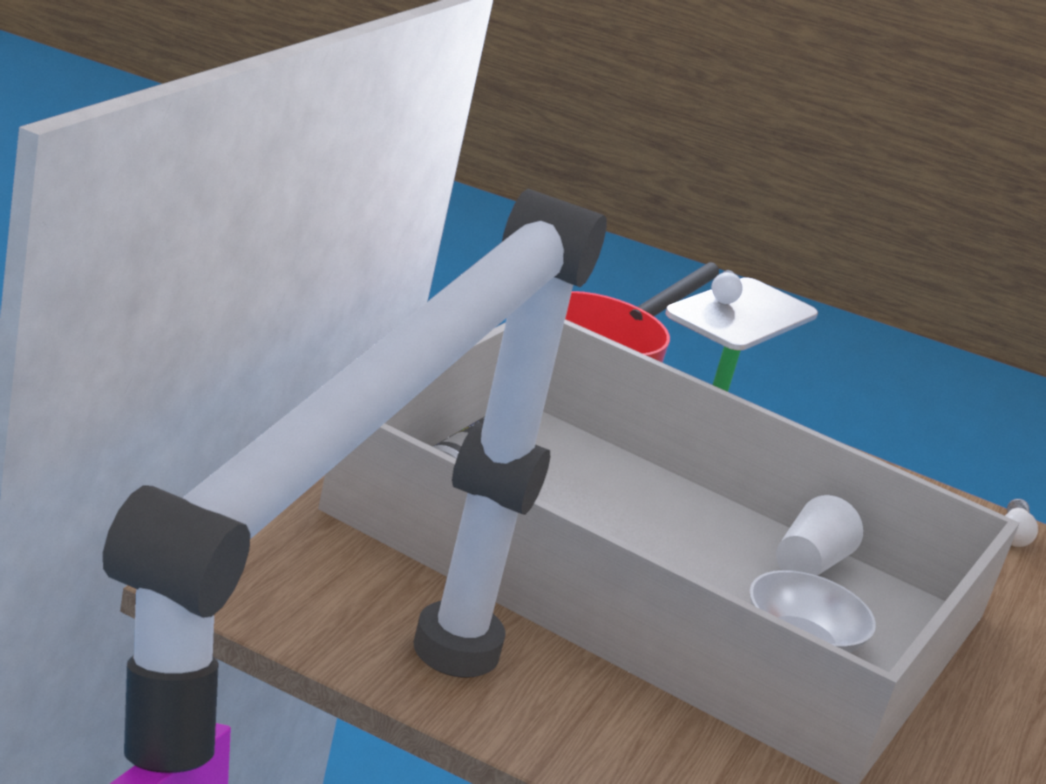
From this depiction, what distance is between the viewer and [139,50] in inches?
221.67

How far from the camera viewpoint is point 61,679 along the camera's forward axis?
6.143ft

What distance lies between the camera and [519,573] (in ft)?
5.60

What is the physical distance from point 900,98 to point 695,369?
3.361ft

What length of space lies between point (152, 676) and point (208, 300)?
2.719 feet

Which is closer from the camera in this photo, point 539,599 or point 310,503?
point 539,599

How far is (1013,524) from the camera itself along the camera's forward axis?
1.86 metres

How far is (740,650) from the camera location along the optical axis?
1.60 m

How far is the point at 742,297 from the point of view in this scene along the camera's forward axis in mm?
2137

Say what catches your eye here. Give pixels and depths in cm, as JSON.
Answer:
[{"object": "bulb", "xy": [727, 287], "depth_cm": 208.3}, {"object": "bowl", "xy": [815, 607], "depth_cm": 182.2}]

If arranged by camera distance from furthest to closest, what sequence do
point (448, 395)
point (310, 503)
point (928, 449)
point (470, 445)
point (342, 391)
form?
1. point (928, 449)
2. point (448, 395)
3. point (310, 503)
4. point (470, 445)
5. point (342, 391)

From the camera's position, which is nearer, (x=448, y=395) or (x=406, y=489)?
(x=406, y=489)

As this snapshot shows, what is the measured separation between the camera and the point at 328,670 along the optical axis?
1.57 meters

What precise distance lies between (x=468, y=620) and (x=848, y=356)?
11.316ft

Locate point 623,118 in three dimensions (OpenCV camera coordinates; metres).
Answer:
(0.294, -0.802, 5.204)

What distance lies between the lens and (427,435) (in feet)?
6.38

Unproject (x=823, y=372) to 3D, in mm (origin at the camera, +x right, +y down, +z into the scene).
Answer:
(804, -52, 4763)

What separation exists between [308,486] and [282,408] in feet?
3.20
